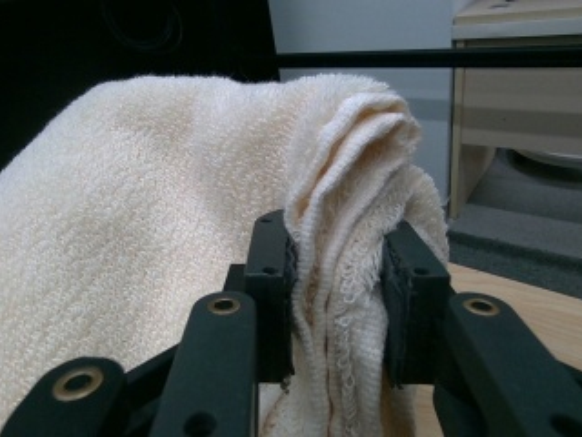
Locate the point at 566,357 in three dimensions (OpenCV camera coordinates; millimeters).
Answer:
(261, 132, 370)

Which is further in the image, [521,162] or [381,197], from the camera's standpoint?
[521,162]

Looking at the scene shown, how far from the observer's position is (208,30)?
1.259m

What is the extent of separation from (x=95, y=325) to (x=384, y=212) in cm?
9.2

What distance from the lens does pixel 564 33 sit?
0.998 m

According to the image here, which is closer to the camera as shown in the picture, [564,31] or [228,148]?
[228,148]

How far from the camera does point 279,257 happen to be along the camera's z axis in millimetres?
82

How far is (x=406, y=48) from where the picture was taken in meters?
1.202

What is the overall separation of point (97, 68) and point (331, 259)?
1.266 meters

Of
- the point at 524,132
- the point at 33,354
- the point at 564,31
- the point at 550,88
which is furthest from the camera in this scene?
the point at 524,132

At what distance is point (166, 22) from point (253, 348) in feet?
4.614

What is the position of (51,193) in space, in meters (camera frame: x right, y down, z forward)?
(-0.086, -0.009, 0.142)

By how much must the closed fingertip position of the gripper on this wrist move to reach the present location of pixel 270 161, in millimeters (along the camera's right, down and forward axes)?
(-16, -24, 8)

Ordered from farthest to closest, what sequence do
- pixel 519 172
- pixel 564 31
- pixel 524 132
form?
pixel 519 172 → pixel 524 132 → pixel 564 31

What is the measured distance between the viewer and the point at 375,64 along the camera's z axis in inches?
42.03

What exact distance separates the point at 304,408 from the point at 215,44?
53.43 inches

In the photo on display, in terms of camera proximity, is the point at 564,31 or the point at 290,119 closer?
the point at 290,119

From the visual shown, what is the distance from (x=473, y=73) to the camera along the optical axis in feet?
3.981

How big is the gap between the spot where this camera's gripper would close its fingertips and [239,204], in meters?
0.033

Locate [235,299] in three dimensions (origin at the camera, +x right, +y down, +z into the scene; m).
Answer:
(-0.010, 0.015, 0.074)

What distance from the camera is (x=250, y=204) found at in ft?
0.411

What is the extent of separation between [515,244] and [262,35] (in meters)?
1.094

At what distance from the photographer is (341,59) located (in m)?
1.118

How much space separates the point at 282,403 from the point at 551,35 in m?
1.259

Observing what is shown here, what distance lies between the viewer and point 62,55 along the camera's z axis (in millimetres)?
1058

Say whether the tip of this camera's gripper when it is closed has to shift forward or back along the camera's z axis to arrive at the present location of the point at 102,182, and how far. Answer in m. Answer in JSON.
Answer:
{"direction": "forward", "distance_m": 0.036}

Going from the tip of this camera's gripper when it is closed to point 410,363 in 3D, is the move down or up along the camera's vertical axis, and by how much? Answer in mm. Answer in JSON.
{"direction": "down", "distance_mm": 23}
